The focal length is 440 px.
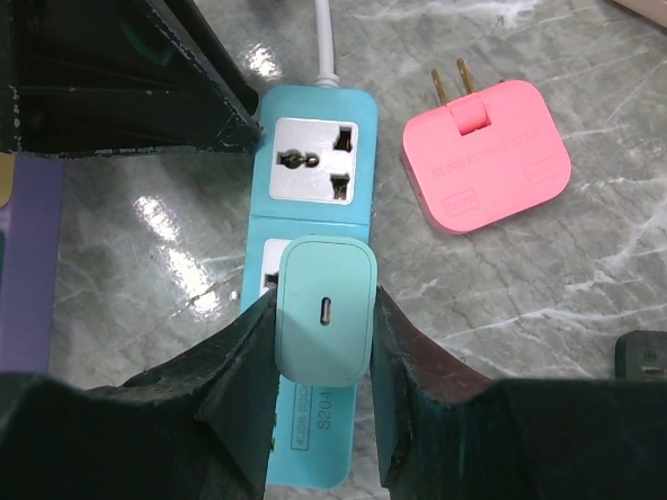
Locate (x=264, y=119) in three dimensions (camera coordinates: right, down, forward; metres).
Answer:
(-0.028, -0.053, 0.180)

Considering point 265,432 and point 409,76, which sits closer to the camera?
point 265,432

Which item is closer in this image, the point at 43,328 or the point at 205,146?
the point at 205,146

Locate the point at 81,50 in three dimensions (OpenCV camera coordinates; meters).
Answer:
(-0.072, -0.057, 0.126)

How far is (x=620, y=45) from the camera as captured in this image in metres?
0.20

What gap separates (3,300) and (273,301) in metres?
0.13

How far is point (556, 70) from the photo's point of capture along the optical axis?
0.20m

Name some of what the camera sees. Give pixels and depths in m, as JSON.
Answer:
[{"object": "mint-green plug", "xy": [325, 310], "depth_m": 0.126}, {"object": "teal power strip", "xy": [310, 167], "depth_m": 0.178}, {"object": "pink adapter", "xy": [488, 161], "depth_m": 0.188}]

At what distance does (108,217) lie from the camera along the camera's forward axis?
21.2 cm

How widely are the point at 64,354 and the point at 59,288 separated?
31 mm

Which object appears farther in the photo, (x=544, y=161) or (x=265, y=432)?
(x=544, y=161)

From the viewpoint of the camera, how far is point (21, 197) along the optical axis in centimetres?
18.9

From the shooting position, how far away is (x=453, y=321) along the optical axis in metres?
0.20

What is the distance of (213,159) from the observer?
21.1 centimetres

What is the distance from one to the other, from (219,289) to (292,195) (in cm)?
6.2

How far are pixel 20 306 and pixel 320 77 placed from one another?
0.543ft

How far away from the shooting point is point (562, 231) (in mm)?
201

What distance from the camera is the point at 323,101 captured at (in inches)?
7.05
